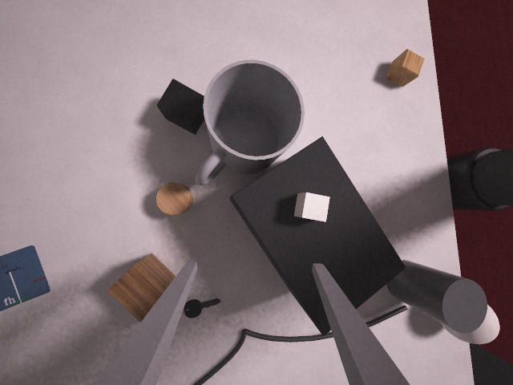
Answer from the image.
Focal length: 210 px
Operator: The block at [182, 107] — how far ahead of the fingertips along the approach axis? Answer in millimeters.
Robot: Estimated 137mm.
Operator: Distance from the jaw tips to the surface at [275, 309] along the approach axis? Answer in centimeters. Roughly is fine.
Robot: About 9cm along the axis.
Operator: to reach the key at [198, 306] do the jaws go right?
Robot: No
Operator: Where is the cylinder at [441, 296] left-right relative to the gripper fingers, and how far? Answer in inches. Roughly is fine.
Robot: Around 7in right.
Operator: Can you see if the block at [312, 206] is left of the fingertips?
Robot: No
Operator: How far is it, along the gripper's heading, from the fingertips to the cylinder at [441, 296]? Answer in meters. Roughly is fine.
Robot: The cylinder at [441, 296]: 0.06m.
